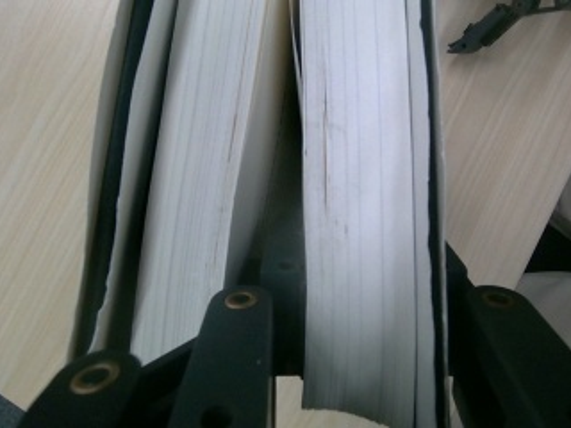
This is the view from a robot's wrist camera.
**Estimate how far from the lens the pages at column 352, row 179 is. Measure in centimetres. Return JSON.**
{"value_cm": 7.6}

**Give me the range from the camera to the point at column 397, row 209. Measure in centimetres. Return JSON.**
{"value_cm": 7.3}

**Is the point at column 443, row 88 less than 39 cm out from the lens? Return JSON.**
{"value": true}

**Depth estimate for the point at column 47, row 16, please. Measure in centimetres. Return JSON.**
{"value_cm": 32.8}

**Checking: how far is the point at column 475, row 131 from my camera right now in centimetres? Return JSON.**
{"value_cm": 25.6}

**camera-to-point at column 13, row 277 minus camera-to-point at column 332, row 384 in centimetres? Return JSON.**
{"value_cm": 23.7}

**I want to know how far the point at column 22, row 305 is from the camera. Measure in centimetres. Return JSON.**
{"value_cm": 31.0}

